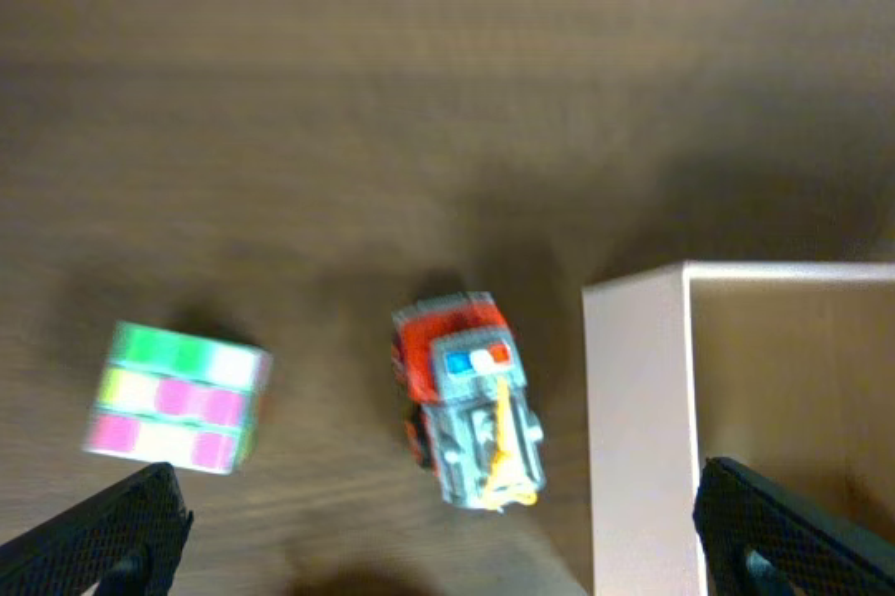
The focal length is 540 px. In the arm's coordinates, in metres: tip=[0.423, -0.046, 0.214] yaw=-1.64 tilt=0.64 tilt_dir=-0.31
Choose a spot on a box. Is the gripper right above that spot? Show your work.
Box: at (781, 365)
Going straight down, the gripper lands at: (376, 419)
Error right in the picture ≈ 0.267 m
Error up in the picture ≈ 0.035 m
Picture right, in the arm's axes = (cos(yaw), sin(yaw)) = (cos(-1.64), sin(-1.64)) = (-0.069, -0.998)
Picture up, in the arm's axes = (-sin(yaw), cos(yaw)) = (0.998, -0.069)
Move = error right × picture right + error up × picture up = 0.267 × (-0.069, -0.998) + 0.035 × (0.998, -0.069) = (0.017, -0.269) m
New position = tip + move = (0.423, -0.046) + (0.017, -0.269) = (0.440, -0.315) m
Length of the move = √(0.017² + (-0.269)²) = 0.270 m
Lined up (within 0.02 m)? 0.270 ≥ 0.02, so no
